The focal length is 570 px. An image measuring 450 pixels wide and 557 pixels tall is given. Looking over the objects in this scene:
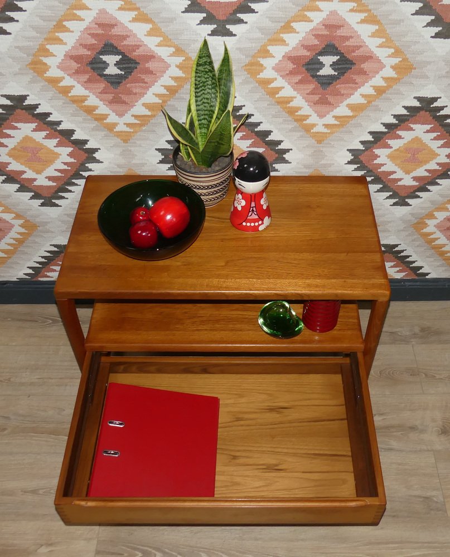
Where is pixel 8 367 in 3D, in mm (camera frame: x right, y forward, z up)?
(-741, 1936, -307)

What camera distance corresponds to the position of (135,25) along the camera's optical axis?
1.38 metres

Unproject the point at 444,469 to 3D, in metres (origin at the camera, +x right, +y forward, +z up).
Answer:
(0.65, 1.67, -0.57)

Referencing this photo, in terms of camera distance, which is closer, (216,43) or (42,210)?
(216,43)

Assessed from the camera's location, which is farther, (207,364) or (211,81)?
(207,364)

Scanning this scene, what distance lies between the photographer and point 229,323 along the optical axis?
1603 mm

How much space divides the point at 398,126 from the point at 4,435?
150 cm

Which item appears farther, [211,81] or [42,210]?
[42,210]

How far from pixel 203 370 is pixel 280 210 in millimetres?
549

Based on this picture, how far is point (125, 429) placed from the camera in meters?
1.57

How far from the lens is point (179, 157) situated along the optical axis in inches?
59.7

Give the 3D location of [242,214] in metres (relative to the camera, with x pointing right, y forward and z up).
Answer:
(0.04, 1.47, 0.17)

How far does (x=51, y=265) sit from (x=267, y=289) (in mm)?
968

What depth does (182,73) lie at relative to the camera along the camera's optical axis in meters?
1.47

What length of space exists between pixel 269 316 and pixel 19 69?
37.0 inches

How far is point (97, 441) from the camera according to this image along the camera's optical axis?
154 centimetres

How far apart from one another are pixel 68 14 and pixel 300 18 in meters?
0.56

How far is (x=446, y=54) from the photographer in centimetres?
143

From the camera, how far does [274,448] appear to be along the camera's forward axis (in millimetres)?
1574

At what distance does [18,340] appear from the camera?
79.5 inches

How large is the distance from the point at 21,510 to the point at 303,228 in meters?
1.13
